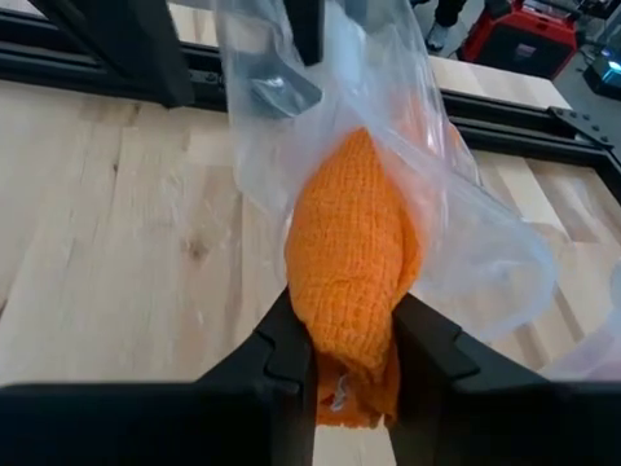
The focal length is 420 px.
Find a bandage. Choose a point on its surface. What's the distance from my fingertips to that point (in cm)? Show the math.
Where the fingertips would meet: pixel (345, 305), depth ≈ 10.9 cm
Bandage: pixel (349, 259), depth ≈ 8.5 cm
Forward = object depth − fingertip depth = 8.5 − 10.9 = -2.4 cm
Right of the fingertips ≈ -0.1 cm
Down from the fingertips ≈ -1.3 cm
Total distance = √(forward² + right² + down²) = √((-2.4)² + (-0.1)² + (-1.3)²) = 2.7 cm
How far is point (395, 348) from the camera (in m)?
0.084
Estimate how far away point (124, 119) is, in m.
0.343
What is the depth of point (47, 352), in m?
0.222
